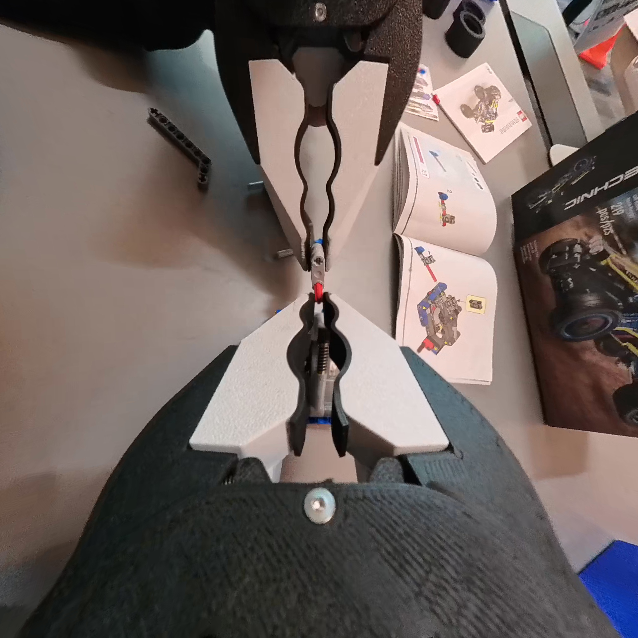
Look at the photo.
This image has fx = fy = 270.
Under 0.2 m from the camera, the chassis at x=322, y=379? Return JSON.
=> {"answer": true}
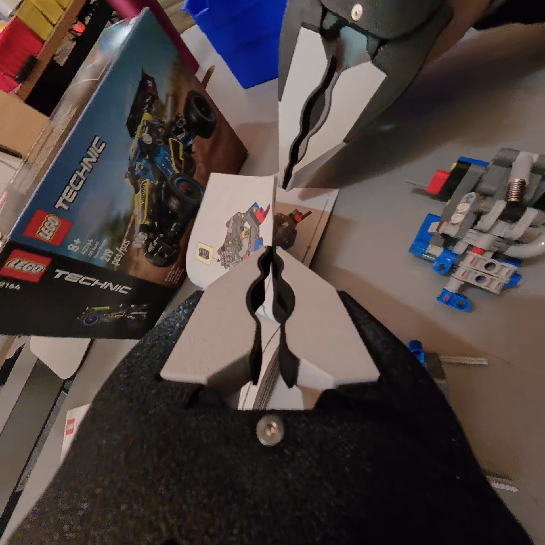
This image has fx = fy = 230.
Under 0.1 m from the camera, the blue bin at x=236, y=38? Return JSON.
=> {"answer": false}
